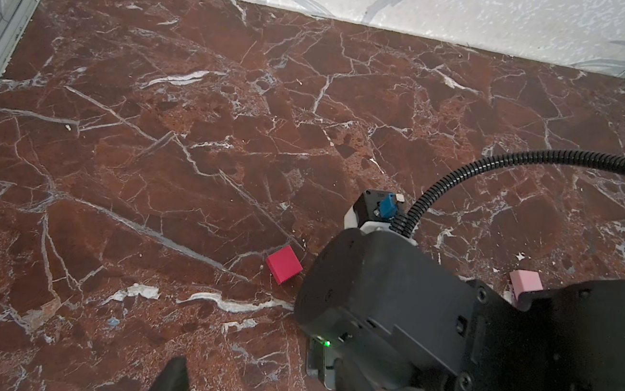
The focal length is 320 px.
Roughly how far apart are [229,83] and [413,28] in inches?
15.98

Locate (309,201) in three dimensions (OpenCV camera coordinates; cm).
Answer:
(-0.7, 0.6, 42.0)

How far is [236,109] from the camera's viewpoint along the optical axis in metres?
0.446

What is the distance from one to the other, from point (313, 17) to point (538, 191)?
45.2cm

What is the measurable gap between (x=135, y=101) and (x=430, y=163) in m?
0.430

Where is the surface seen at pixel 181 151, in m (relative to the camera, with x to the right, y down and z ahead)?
(-0.169, -0.053, 0.392)

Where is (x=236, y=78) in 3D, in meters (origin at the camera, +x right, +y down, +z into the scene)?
(-0.115, -0.164, 0.470)

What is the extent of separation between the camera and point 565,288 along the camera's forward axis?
6.14 inches

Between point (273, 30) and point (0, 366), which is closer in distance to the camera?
point (0, 366)

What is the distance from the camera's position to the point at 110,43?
428 millimetres

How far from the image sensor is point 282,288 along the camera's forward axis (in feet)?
1.186

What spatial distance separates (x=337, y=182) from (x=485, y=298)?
293mm

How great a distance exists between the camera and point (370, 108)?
52.3 centimetres

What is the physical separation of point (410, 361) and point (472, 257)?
0.349 metres

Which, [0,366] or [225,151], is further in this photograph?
[225,151]

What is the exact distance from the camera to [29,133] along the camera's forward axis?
339 millimetres

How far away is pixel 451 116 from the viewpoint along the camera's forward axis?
0.573 metres

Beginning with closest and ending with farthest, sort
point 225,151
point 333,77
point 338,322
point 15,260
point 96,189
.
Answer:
point 338,322 → point 15,260 → point 96,189 → point 225,151 → point 333,77

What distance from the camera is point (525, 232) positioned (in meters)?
0.508

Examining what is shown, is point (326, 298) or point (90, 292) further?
point (90, 292)

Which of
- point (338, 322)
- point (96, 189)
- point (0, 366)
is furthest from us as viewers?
point (96, 189)

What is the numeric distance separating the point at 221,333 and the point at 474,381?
246 millimetres

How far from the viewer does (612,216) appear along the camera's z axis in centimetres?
57.8
